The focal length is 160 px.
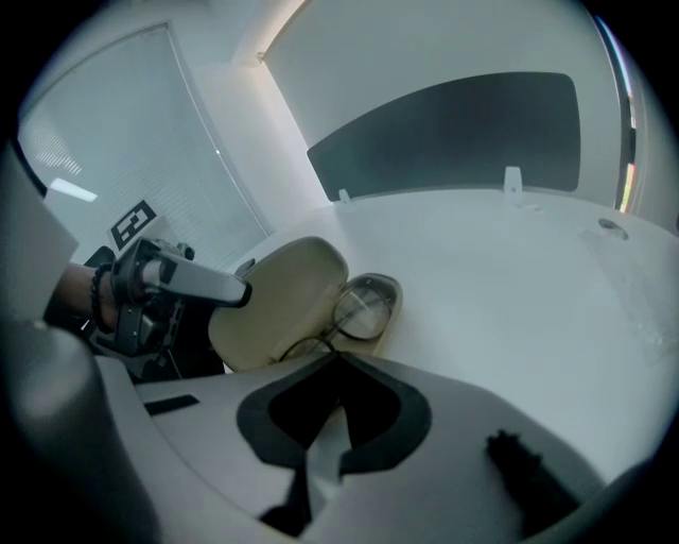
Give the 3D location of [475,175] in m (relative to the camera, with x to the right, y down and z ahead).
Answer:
(0.313, -0.223, 0.275)

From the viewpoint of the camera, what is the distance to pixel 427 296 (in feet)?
0.522

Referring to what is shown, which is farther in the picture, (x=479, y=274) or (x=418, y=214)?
(x=418, y=214)

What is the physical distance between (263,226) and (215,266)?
0.305 meters

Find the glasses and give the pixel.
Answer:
(365,302)

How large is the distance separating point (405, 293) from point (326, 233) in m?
0.313

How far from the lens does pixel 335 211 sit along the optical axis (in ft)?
1.864

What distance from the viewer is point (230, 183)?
61.7 cm

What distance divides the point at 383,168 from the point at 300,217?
489 mm

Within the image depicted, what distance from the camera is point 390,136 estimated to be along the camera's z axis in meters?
0.339

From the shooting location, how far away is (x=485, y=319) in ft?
0.368

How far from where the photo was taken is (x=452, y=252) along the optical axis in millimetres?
191

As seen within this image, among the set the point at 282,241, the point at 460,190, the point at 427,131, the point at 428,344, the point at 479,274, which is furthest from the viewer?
the point at 282,241

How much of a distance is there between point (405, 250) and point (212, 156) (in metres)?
0.900

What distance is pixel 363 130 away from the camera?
367 millimetres

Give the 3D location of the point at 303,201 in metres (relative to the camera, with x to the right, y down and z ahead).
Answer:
(-0.211, -0.401, 0.859)

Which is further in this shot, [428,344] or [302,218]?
[302,218]

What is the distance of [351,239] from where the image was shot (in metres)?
0.338
